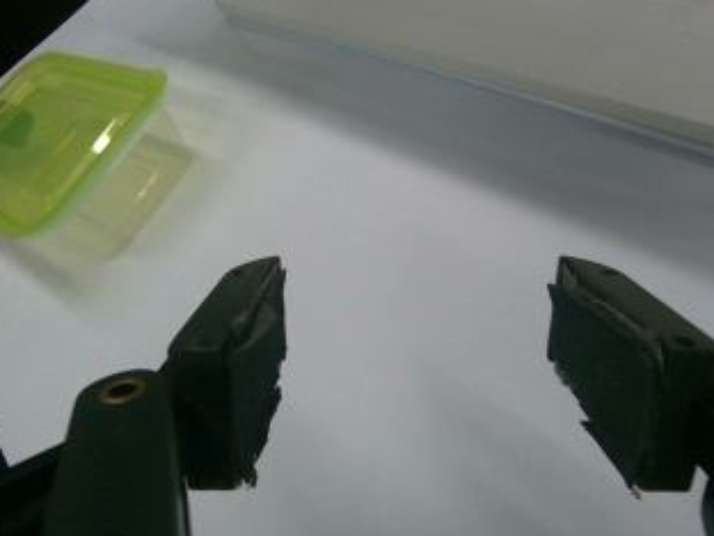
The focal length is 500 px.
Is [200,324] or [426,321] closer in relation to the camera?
[200,324]

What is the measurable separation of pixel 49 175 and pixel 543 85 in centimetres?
24.7

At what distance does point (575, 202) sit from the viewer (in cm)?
19.6

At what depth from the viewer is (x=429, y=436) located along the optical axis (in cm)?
17.5

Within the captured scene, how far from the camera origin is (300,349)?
0.694 ft

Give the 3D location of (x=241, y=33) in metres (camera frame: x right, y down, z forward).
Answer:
(-0.081, -0.165, 0.351)

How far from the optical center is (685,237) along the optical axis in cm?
17.3

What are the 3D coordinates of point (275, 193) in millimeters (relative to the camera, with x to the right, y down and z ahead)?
(-42, -39, 262)

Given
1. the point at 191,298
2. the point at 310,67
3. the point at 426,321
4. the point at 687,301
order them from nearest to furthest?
the point at 687,301
the point at 426,321
the point at 191,298
the point at 310,67

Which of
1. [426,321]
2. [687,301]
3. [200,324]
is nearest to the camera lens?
[200,324]

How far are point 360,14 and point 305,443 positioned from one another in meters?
0.23

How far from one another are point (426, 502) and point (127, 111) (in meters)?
0.24

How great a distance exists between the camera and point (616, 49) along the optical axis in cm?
20.4

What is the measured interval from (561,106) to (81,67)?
28.7 centimetres

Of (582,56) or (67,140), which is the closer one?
(582,56)

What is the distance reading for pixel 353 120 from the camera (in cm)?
26.7

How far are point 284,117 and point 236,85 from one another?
0.189 feet

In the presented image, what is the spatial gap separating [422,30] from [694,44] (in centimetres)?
12.5

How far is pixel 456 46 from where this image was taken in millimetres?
241

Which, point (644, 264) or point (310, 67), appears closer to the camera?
point (644, 264)

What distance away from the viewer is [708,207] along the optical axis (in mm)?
175

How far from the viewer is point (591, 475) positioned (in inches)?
5.94

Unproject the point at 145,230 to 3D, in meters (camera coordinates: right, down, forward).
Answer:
(-0.120, -0.021, 0.286)
